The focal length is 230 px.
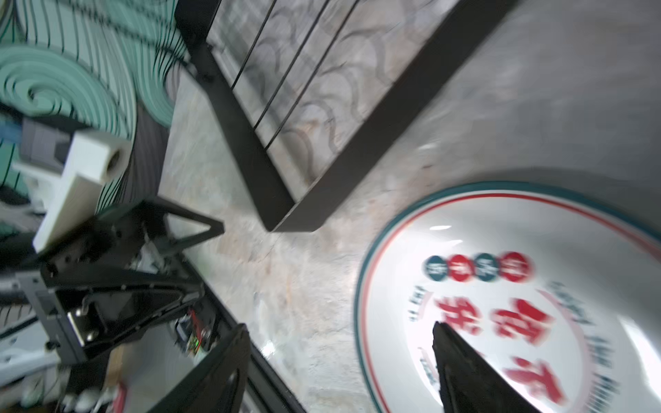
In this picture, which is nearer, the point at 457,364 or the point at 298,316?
the point at 457,364

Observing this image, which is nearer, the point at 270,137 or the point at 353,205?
the point at 353,205

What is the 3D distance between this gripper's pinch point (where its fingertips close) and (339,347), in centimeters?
16.3

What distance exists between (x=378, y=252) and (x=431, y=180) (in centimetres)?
7.6

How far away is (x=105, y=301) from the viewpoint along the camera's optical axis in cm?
15.8

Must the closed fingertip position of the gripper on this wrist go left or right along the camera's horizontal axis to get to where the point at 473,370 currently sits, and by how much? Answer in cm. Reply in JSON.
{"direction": "right", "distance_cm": 4.0}

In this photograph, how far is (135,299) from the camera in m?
0.17

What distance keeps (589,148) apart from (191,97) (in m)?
0.59

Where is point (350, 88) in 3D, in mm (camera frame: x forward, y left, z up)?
(237, -12, 110)

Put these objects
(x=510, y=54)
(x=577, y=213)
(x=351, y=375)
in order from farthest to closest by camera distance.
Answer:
(x=351, y=375)
(x=510, y=54)
(x=577, y=213)

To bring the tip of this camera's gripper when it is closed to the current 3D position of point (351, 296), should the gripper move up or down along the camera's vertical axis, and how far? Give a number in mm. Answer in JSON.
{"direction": "down", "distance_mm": 36}

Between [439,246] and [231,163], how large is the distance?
0.33 m

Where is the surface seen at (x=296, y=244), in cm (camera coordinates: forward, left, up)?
(27.7, 5.1, -4.6)

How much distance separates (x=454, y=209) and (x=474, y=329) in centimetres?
8.2

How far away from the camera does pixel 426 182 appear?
19.2cm

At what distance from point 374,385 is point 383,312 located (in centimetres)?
5.9

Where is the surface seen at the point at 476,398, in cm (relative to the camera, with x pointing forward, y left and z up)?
(6.5, -3.8, -5.1)

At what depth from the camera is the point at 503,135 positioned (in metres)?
0.16

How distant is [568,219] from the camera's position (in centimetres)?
14.2

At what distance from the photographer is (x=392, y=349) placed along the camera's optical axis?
0.20m

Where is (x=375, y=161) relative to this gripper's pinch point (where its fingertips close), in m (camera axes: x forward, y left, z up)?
(0.093, -0.030, 0.082)

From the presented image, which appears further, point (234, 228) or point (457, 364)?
point (234, 228)

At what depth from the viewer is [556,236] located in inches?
5.72

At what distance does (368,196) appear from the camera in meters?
0.22

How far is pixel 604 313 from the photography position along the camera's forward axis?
0.13 meters

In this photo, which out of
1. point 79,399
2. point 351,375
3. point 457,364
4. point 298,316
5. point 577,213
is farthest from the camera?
point 79,399

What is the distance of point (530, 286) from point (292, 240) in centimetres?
22.3
